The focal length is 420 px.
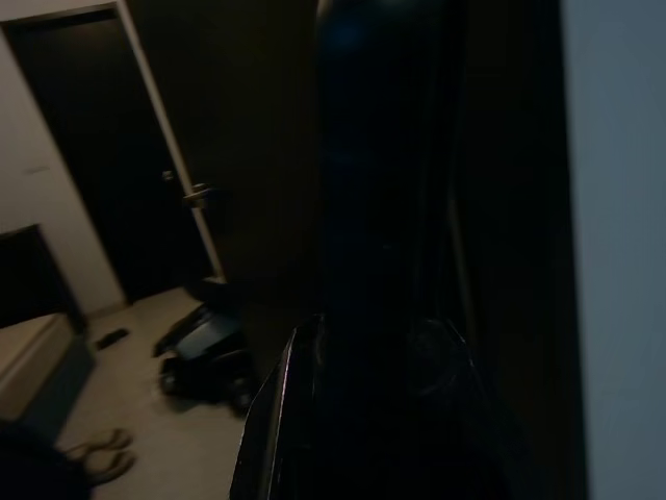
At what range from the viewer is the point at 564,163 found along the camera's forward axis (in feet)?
1.21

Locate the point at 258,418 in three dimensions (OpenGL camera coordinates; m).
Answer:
(-0.013, -0.030, -0.073)

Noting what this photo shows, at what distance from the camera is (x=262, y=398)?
0.08 meters

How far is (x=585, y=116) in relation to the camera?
0.35 meters

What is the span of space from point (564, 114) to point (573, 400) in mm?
307

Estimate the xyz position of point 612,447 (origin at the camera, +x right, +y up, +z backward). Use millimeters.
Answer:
(324, -231, -483)

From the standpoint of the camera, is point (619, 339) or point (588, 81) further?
point (619, 339)

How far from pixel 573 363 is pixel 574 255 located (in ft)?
0.41

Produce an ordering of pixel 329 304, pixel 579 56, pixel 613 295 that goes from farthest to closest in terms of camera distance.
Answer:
pixel 613 295
pixel 579 56
pixel 329 304

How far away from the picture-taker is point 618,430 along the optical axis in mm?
479

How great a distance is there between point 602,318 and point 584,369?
58mm

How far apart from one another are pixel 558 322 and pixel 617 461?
204 mm

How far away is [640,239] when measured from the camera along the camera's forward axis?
41.1 cm

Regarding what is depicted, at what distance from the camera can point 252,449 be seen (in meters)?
0.07

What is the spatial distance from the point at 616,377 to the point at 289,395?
1.686 ft

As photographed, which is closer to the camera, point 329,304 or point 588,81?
point 329,304

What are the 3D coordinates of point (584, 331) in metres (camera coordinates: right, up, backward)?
(0.259, -0.087, -0.428)

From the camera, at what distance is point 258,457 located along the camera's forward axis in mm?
67

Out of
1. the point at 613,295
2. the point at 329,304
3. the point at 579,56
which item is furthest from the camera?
the point at 613,295

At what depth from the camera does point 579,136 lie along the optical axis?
0.36 meters

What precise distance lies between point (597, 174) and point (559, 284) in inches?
4.47

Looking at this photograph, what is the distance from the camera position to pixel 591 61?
33.8 cm
